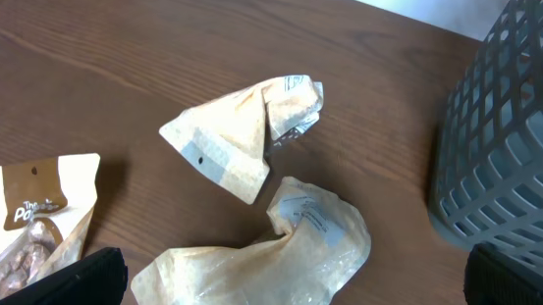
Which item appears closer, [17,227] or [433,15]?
[17,227]

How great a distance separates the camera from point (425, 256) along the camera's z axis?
338 millimetres

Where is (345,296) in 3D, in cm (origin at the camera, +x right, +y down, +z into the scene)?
(7.2, 14.2, 31.0)

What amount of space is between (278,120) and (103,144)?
20.7 centimetres

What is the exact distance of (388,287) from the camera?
318mm

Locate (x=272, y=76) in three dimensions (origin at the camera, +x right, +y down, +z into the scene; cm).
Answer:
(0.1, -10.9, 45.6)

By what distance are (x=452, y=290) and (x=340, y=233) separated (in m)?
0.141

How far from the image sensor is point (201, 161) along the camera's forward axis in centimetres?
35.5

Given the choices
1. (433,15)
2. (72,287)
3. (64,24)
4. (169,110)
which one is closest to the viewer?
(72,287)

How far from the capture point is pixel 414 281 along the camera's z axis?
1.061 ft

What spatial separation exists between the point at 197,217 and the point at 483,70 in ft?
1.067

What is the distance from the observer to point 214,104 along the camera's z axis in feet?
1.221

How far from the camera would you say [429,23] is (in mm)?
562

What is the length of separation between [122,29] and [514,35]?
48.5 cm

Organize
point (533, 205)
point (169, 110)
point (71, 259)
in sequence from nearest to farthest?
point (533, 205), point (71, 259), point (169, 110)

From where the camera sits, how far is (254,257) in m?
0.268

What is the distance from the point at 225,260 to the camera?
26.7 centimetres

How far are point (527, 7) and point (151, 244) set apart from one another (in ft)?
1.312

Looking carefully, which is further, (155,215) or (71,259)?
(155,215)

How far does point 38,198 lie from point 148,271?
0.528ft

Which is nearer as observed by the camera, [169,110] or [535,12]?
[535,12]

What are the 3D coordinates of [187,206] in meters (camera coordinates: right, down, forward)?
(-0.091, 0.058, 0.343)

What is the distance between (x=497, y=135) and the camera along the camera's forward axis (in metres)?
0.238
